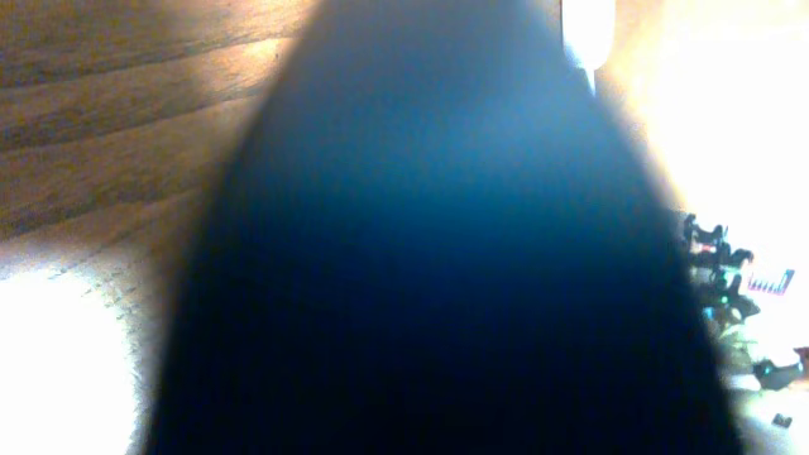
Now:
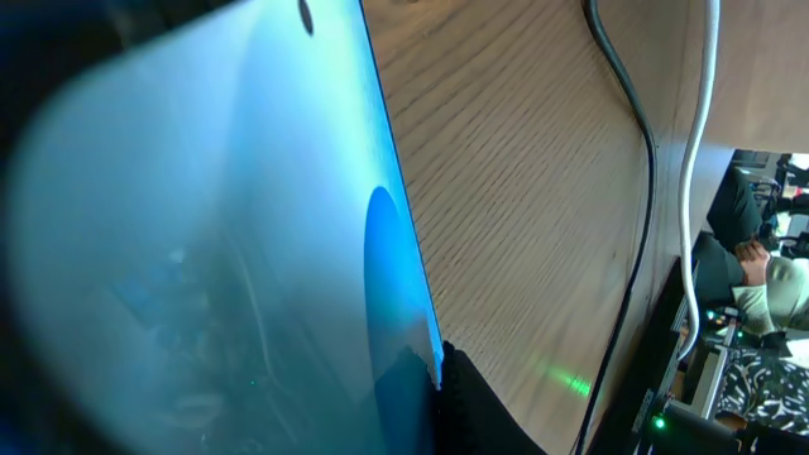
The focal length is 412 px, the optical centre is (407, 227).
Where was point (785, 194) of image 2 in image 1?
[691, 249]
